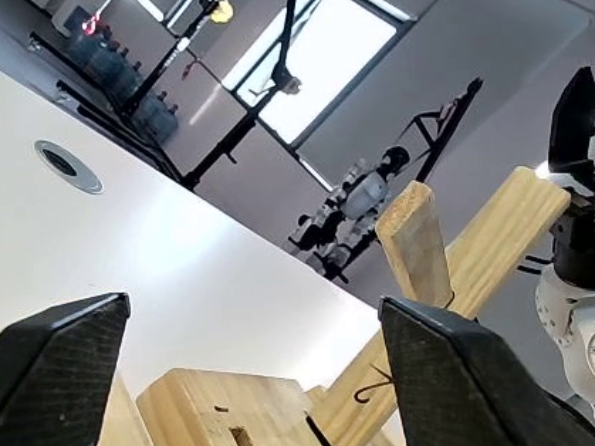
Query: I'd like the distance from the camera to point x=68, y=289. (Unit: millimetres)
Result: 228 millimeters
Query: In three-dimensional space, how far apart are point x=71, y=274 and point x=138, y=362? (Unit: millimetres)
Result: 66 millimeters
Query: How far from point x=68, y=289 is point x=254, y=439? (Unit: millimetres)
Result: 130 millimeters
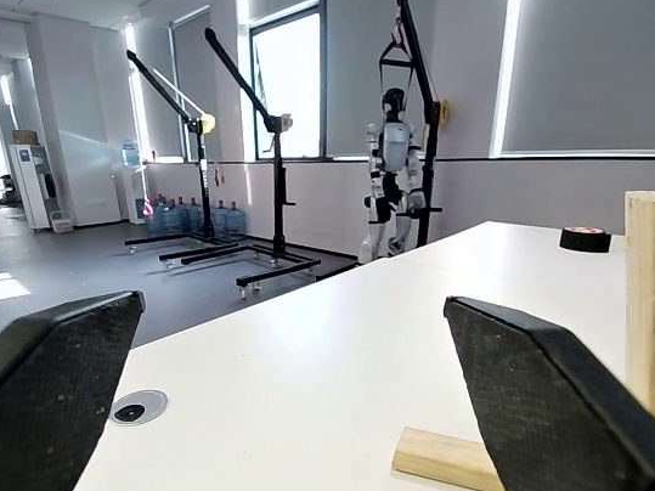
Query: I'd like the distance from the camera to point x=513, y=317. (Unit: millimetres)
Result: 77 millimeters
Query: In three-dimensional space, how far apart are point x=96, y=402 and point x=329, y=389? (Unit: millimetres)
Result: 353 millimeters
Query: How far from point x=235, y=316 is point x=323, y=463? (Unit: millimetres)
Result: 321 millimeters
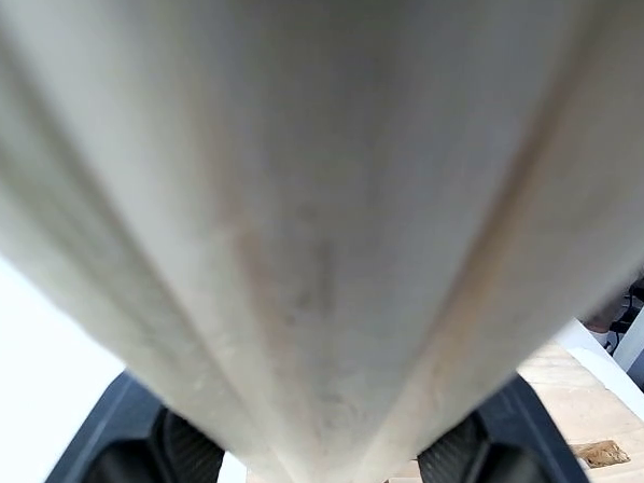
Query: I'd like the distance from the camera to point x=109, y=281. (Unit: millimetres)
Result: 57 millimeters
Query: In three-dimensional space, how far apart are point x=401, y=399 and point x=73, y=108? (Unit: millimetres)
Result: 72 millimeters
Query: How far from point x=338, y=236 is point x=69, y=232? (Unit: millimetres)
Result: 47 millimeters
